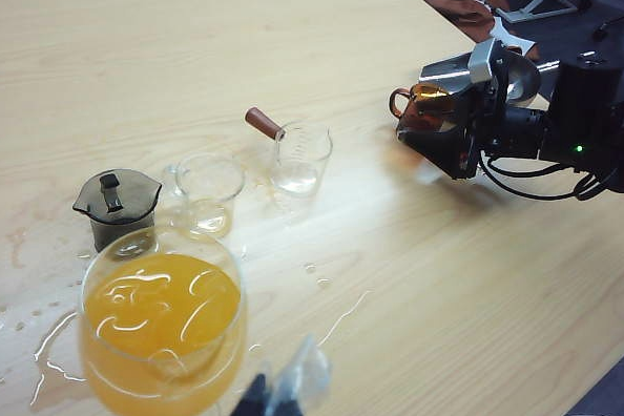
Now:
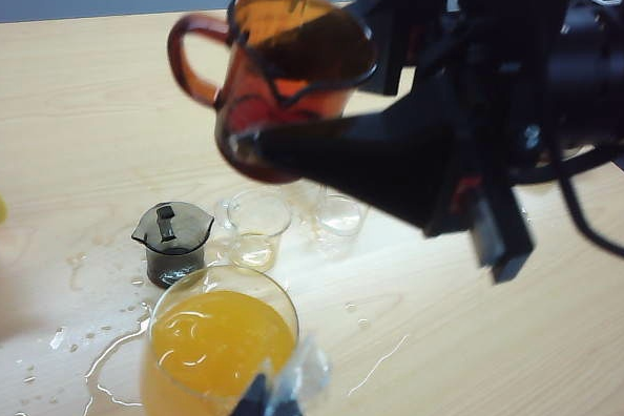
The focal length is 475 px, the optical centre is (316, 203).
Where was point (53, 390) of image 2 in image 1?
[0, 371]
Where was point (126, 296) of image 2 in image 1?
[74, 271]
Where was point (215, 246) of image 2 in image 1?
[167, 214]
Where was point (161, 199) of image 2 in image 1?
[104, 167]
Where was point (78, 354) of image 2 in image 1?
[25, 332]
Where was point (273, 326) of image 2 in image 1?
[220, 287]
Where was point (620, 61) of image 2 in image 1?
moved
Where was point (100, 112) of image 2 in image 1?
[33, 80]
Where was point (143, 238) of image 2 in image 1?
[86, 209]
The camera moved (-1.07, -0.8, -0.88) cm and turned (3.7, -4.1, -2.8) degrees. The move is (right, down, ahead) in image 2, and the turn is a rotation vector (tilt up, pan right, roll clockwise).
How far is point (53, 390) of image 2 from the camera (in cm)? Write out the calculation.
Same point in image 1: (0, 371)
Lens distortion: small
Without the rotation = (0, 371) rotated by (-3.7, 4.1, 2.8) degrees = (32, 383)
Disparity in x = 32 − 53 = -21 px
Pixels from centre = 32 − 316 = -284 px
Depth = (focal length × move right − pixels from centre × move ahead) ÷ disparity = (475 × (-1.07) − (-284) × (-0.88)) ÷ (-21) = (-508.25 − 249.92) ÷ (-21) = -758.17 ÷ (-21) = 36.1 cm
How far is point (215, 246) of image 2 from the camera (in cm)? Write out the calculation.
Same point in image 1: (167, 214)
Lens distortion: small
Without the rotation = (167, 214) rotated by (-3.7, 4.1, 2.8) degrees = (202, 238)
Disparity in x = 202 − 215 = -13 px
Pixels from centre = 202 − 316 = -114 px
Depth = (focal length × move right − pixels from centre × move ahead) ÷ disparity = (475 × (-1.07) − (-114) × (-0.88)) ÷ (-13) = (-508.25 − 100.32) ÷ (-13) = -608.57 ÷ (-13) = 46.8 cm
